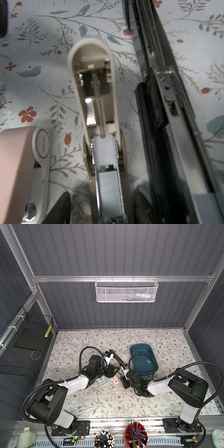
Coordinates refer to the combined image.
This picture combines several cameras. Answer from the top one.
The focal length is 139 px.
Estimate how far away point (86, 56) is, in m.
0.063
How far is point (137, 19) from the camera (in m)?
0.132
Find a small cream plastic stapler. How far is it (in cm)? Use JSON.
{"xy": [91, 56], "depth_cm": 6.3}
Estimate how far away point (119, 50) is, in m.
0.154
